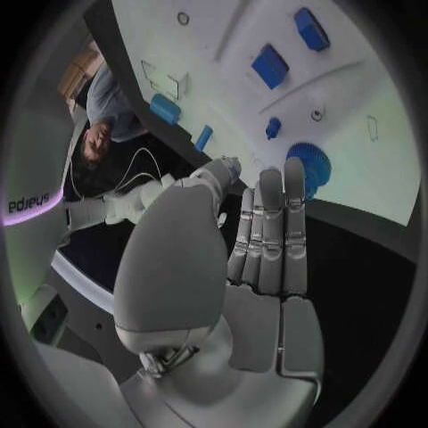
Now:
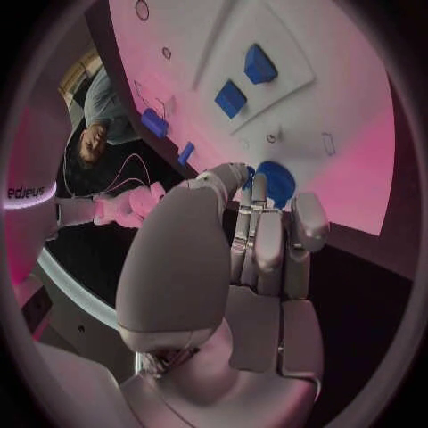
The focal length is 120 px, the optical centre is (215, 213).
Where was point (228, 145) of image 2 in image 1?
[255, 126]
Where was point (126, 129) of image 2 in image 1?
[131, 124]
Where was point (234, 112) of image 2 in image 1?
[274, 82]
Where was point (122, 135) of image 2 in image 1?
[128, 130]
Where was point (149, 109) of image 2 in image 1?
[158, 94]
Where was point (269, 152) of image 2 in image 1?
[305, 133]
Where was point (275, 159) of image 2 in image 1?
[311, 140]
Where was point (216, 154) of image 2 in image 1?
[238, 137]
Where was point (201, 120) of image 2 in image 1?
[222, 98]
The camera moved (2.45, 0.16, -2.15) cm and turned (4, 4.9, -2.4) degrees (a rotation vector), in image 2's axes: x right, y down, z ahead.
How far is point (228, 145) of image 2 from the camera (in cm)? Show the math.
In image 1: (255, 126)
Lens distortion: too large to triangulate
Depth ≈ 17.0 cm
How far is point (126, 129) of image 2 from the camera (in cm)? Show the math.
In image 1: (131, 124)
Lens distortion: too large to triangulate
Depth ≈ 81.5 cm
